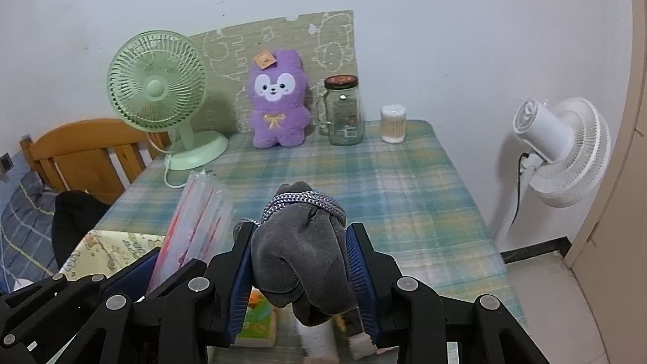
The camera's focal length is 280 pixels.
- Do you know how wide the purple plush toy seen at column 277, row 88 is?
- approximately 12cm
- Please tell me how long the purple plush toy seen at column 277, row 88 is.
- approximately 22cm
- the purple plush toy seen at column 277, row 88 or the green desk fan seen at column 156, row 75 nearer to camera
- the green desk fan
